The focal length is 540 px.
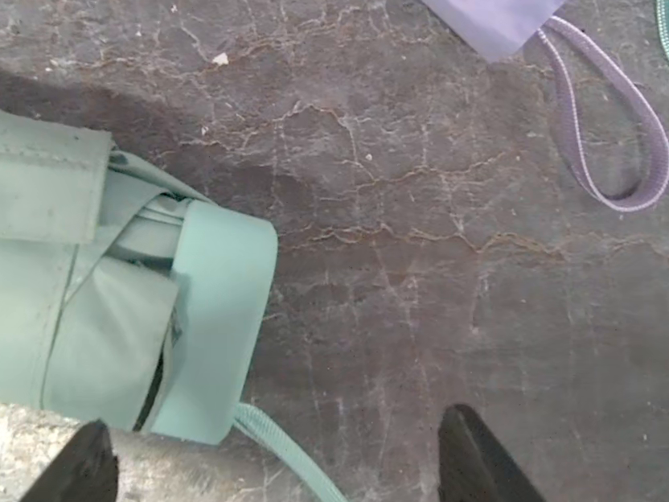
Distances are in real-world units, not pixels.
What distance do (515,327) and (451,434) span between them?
0.10 m

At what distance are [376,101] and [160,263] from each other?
8.6 centimetres

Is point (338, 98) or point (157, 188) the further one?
point (338, 98)

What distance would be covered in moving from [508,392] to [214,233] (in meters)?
0.11

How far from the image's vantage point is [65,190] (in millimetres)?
108

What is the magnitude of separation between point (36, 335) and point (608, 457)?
0.600 feet

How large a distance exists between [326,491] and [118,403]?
76mm

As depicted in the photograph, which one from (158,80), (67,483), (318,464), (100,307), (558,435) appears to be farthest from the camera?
(558,435)

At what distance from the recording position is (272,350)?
16.8 centimetres

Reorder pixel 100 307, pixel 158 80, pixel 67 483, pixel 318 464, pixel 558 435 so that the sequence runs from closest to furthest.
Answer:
pixel 67 483 → pixel 100 307 → pixel 158 80 → pixel 318 464 → pixel 558 435

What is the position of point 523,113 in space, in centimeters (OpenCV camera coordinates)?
(6.2, -4.4, 18.6)

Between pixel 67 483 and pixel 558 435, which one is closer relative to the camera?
pixel 67 483

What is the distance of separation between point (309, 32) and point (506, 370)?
0.392ft

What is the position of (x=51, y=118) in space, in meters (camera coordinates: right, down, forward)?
(-0.082, -0.035, 0.143)

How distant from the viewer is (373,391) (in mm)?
178

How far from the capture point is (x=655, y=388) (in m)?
0.21

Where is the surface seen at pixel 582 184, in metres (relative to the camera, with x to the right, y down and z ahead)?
(0.082, -0.022, 0.191)

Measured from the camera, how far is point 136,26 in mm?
148

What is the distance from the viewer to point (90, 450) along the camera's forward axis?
8.9 cm

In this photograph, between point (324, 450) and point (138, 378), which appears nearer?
point (138, 378)

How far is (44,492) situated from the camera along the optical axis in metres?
0.08

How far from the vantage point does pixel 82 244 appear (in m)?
0.11

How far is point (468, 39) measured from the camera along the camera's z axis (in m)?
0.17
